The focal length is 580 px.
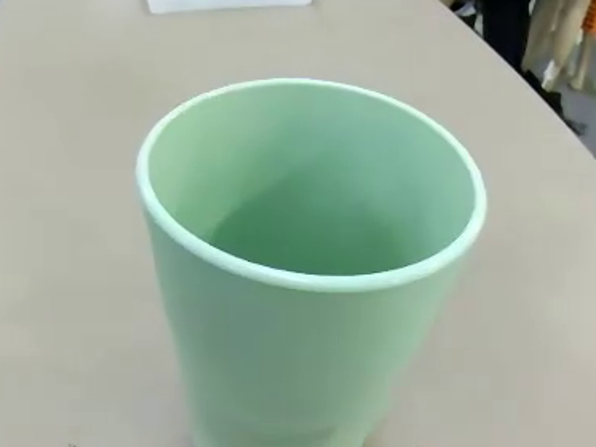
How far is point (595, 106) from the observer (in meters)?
2.472

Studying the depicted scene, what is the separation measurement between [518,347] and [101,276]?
0.784ft

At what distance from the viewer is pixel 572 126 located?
2236 millimetres

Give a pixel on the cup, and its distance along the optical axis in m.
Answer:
(307, 289), 0.111 m

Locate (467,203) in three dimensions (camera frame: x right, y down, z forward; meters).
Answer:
(0.043, -0.006, 0.142)

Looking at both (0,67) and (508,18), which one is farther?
(508,18)

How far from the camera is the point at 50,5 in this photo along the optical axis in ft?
2.113

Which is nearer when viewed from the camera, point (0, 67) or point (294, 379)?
point (294, 379)

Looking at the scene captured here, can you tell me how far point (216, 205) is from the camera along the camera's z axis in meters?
0.184

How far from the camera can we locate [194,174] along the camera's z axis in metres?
0.169

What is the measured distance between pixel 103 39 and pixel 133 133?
0.649ft

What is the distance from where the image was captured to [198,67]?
51.3cm

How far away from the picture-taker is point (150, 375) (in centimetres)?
27.0

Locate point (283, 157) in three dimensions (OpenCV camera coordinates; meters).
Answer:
(-0.004, -0.021, 0.185)

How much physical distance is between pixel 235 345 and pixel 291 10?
580 mm

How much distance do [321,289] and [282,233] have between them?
92mm

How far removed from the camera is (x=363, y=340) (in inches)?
4.95

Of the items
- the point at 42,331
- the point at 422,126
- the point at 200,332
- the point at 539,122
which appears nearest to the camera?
the point at 200,332
